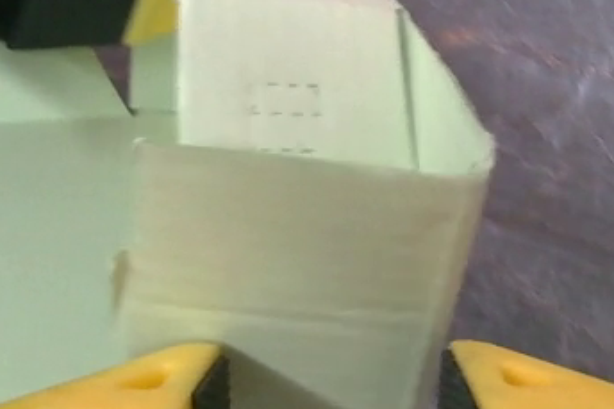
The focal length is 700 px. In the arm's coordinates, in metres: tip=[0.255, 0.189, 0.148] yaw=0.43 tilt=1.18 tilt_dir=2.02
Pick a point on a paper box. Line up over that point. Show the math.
Paper box: at (279, 208)
Going straight down, the gripper lands at: (334, 374)
Gap right in the picture ~ -0.005 m
Gap up in the picture ~ 0.012 m
Picture right, in the arm's axes = (cos(yaw), sin(yaw)) = (cos(0.43), sin(0.43)) = (0.909, 0.417)
Picture up, in the arm's axes = (-sin(yaw), cos(yaw)) = (-0.417, 0.909)
Move = gap right * picture right + gap up * picture up = -0.005 * (0.909, 0.417) + 0.012 * (-0.417, 0.909) = (-0.010, 0.009) m
New position = tip + move = (0.255, 0.189) + (-0.010, 0.009) = (0.245, 0.198) m
Distance to move = sqrt((-0.010)**2 + 0.009**2) = 0.013 m
Lined up before the move (within 0.02 m)? 0.013 < 0.02, so yes
